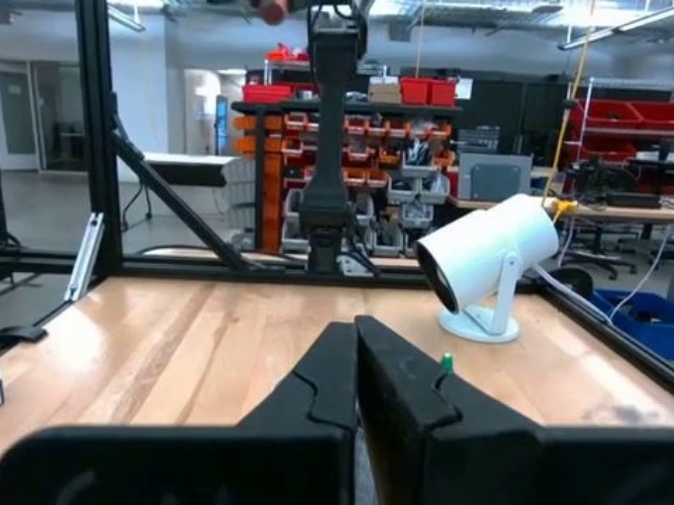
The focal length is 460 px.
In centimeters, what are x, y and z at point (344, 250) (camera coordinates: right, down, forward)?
(1.2, -0.4, 79.8)

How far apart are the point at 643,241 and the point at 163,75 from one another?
456.8 centimetres

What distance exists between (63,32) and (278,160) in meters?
3.142

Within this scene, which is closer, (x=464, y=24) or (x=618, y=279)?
(x=618, y=279)

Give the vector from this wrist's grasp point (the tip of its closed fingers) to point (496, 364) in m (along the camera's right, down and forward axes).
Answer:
(0.179, 0.110, 0.426)

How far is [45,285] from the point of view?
288.5cm

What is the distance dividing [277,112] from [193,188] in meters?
1.369

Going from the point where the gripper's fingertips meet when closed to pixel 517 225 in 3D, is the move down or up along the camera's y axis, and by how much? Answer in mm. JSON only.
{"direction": "up", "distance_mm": 52}

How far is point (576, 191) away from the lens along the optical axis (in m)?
2.659

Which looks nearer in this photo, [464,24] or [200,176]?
[200,176]

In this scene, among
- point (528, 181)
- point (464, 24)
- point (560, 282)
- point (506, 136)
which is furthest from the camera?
point (464, 24)

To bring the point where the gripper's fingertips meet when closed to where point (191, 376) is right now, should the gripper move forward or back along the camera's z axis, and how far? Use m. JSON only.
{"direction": "forward", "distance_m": 0.356}

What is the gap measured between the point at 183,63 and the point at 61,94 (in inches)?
47.51

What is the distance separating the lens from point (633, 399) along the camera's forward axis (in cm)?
48.0

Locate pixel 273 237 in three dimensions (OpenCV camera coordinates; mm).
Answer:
(-382, -87, 2680)

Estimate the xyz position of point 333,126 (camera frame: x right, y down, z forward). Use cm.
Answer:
(-0.7, -20.0, 72.6)

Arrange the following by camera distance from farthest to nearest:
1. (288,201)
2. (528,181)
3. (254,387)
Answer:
(288,201), (528,181), (254,387)

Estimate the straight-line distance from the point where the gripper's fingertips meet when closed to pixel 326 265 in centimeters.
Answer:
66.2

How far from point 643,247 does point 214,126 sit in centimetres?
399.7

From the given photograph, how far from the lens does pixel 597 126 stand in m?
3.524

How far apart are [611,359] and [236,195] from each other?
249.1cm

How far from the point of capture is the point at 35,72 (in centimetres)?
417.6

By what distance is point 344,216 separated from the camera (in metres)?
0.728

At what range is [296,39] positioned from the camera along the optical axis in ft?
14.836

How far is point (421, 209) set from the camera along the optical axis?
7.552 feet

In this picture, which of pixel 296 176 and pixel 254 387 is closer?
pixel 254 387

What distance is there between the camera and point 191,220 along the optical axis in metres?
0.740
